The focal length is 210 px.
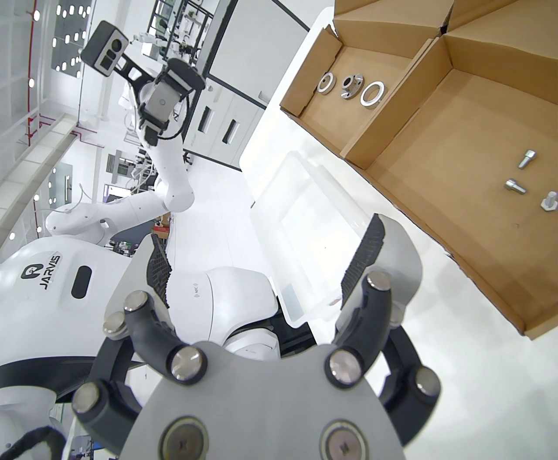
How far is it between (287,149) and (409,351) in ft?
2.05

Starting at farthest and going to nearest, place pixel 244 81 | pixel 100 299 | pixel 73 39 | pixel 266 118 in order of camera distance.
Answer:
pixel 73 39 → pixel 244 81 → pixel 266 118 → pixel 100 299

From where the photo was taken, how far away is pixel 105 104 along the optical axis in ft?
16.43

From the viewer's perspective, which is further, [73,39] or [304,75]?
[73,39]

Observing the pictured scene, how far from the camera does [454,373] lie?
0.23 metres

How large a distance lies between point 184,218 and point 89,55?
4.60 m

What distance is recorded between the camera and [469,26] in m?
0.23

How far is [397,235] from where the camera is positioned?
0.08 m

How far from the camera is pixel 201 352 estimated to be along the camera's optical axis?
58mm

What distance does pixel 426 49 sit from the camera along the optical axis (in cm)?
26.9

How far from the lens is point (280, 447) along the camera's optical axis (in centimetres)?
4.5

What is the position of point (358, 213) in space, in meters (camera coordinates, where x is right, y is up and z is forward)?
(0.173, 0.017, 0.388)

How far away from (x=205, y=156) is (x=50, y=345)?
36.28 inches

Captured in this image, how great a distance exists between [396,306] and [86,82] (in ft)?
23.00

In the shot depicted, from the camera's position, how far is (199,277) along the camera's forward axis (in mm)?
542

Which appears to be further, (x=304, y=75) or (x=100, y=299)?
(x=304, y=75)

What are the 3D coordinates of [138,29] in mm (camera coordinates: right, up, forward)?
(-2674, 4083, 4142)

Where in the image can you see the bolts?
(515,186)
